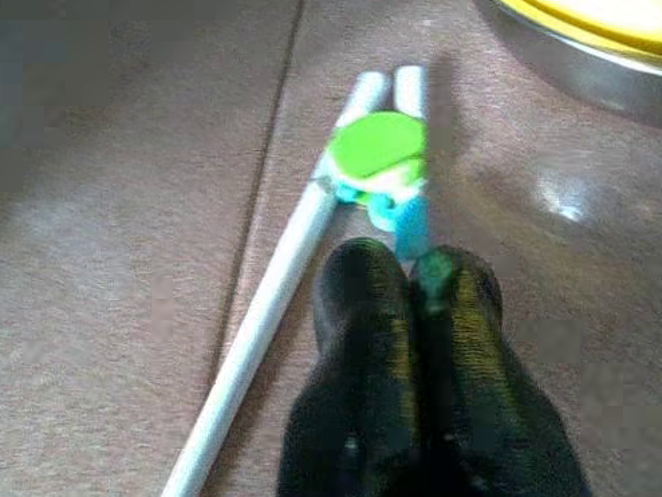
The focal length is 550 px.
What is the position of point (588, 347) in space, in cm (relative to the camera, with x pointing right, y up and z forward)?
(5.3, -2.0, 10.6)

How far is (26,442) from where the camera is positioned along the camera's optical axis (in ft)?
0.355

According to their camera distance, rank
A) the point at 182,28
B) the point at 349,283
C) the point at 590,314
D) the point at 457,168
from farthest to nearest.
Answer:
the point at 182,28, the point at 457,168, the point at 590,314, the point at 349,283

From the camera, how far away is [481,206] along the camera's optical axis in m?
0.129

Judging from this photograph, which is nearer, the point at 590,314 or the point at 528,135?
the point at 590,314

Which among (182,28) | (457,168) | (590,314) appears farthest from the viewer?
(182,28)

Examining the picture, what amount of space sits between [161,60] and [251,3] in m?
0.038

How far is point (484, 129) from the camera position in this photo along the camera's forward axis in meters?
0.143

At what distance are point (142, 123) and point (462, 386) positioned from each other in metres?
0.127

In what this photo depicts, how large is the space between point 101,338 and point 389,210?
71mm

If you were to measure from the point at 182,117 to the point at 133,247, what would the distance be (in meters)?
0.045

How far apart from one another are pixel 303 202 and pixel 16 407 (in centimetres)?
7.4

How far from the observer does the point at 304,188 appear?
0.450ft

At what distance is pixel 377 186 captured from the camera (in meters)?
0.126

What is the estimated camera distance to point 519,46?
0.470 ft

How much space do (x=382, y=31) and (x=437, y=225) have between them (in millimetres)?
78

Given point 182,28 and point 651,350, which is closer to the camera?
point 651,350

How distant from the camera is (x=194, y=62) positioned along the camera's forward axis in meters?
0.170

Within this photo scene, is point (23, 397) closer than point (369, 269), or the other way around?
point (369, 269)

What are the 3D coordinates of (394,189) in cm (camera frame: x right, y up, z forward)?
(1.5, 1.4, 12.6)

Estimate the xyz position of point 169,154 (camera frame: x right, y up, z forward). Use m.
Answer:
(-0.043, 0.025, 0.148)

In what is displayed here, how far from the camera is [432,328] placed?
7.5 cm

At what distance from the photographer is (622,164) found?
0.433 feet
